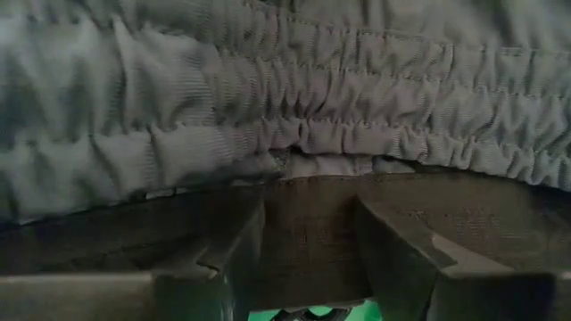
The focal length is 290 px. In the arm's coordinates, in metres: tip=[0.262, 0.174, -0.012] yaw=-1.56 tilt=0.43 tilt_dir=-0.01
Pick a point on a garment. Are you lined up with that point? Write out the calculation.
Garment: at (157, 89)
Going straight down, the gripper lands at: (314, 210)
Error right in the image: about -0.048 m
Error up in the image: about 0.038 m
Image right, in the arm's axes = (cos(yaw), sin(yaw)) = (cos(-1.56), sin(-1.56)) = (0.011, -1.000)
Image up, in the arm's axes = (-sin(yaw), cos(yaw)) = (1.000, 0.011)
Move = error right * image right + error up * image up = -0.048 * (0.011, -1.000) + 0.038 * (1.000, 0.011) = (0.037, 0.048) m
Target = tip + move = (0.262, 0.174) + (0.037, 0.048) = (0.299, 0.222) m
Length of the move = sqrt(0.037^2 + 0.048^2) = 0.061 m
Lined up (within 0.02 m)? 0.061 >= 0.02, so no
